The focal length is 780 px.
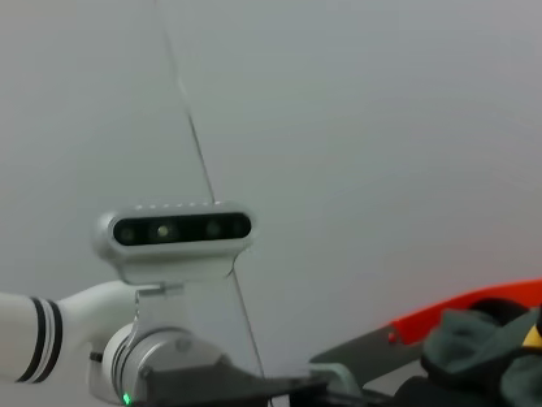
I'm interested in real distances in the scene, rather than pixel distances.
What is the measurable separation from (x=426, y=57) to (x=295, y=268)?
8.84 inches

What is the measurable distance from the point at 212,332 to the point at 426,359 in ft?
0.67

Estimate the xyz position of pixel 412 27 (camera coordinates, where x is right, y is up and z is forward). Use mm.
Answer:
(127, 157, 715)

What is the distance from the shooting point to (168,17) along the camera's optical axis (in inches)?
26.33

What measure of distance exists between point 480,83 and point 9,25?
1.353 feet

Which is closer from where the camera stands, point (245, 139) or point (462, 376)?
point (462, 376)

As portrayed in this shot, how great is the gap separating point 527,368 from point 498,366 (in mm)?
23

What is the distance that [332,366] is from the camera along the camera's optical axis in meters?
0.53

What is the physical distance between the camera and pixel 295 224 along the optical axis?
0.68 metres

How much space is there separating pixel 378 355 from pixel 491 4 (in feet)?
1.12

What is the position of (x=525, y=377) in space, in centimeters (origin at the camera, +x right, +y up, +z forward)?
(14.3, -9.8, 44.8)

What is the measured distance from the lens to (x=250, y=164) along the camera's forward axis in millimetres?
673

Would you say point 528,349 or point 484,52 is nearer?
point 528,349

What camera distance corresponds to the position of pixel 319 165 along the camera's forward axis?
690 mm

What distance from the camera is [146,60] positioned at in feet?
2.17

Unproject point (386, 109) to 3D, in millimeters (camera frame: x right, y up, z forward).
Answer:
(103, 83, 706)

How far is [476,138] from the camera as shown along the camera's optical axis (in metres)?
0.72

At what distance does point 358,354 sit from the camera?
609 millimetres

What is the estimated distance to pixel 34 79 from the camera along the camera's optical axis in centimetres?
63.9

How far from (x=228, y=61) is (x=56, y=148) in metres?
0.16

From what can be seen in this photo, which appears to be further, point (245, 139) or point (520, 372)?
point (245, 139)
